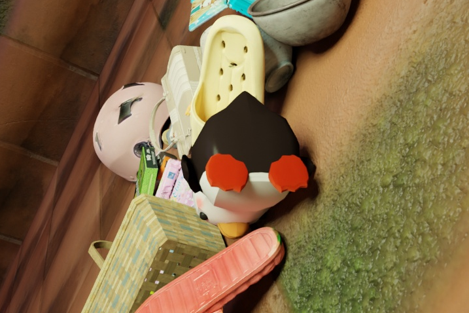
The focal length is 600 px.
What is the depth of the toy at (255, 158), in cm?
76.4
